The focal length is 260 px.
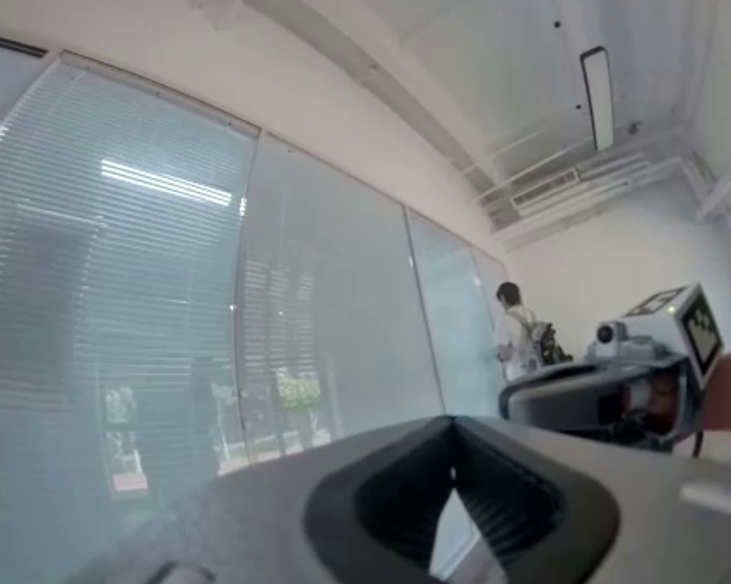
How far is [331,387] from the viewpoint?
3.130 feet

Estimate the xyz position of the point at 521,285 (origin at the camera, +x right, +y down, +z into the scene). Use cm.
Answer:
(195.1, -8.6, 286.3)

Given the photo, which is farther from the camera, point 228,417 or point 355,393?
point 355,393

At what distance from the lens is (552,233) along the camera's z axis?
8.601 feet

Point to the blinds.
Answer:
(89, 300)

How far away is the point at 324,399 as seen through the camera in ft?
3.021

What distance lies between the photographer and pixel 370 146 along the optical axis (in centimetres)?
172.4

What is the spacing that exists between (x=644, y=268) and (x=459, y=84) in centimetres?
269.8

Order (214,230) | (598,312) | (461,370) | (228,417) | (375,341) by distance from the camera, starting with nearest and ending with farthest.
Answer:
(228,417), (214,230), (375,341), (461,370), (598,312)

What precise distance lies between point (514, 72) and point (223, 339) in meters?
2.698

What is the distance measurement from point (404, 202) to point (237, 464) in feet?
5.527

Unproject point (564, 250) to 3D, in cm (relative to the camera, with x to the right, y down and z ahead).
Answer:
(236.4, -51.2, 249.3)

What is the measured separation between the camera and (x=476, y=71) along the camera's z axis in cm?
160.8

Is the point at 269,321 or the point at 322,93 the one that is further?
the point at 322,93

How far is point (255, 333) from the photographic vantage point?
864 mm

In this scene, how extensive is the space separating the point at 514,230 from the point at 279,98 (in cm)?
272.8

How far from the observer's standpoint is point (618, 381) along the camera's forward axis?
4.25 inches

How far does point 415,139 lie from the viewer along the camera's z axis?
2308 mm
